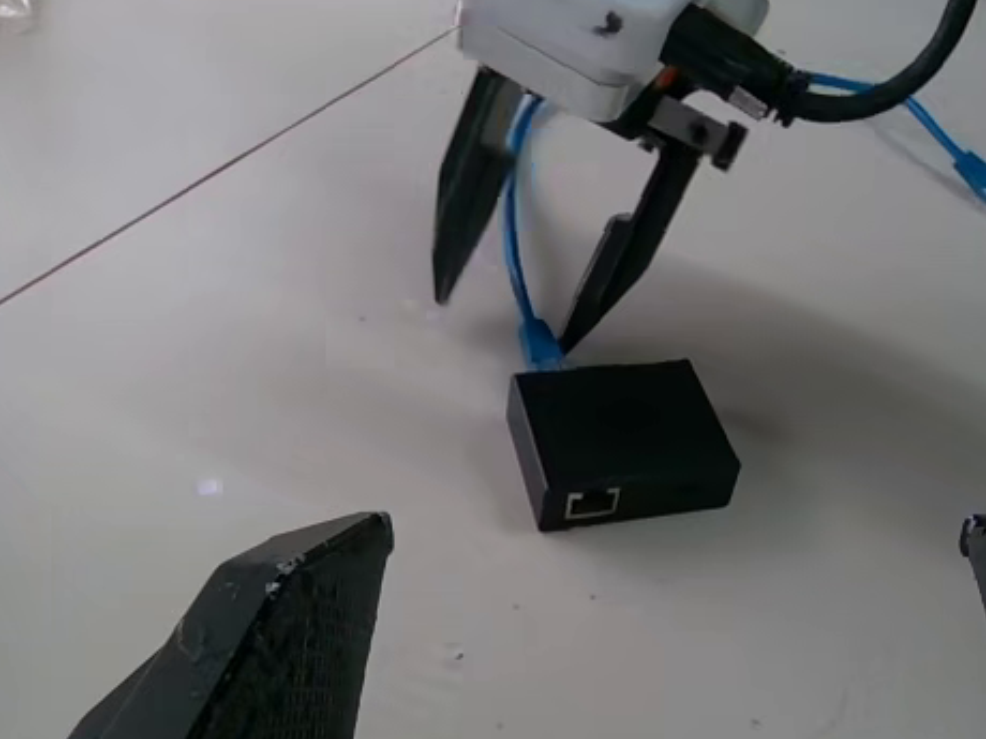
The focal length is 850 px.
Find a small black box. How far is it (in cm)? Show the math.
Location: (622, 440)
Endpoints: (518, 455), (719, 426)
Size in pixels = √((719 − 518)² + (455 − 426)²) = 203 px
Real size ≈ 5.4 cm
Distance from the camera = focal length × real size / size in pixels = 850 × 5.4 / 203 = 22.6 cm
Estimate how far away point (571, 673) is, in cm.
18.7
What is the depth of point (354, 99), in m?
0.34
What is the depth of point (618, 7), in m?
0.17
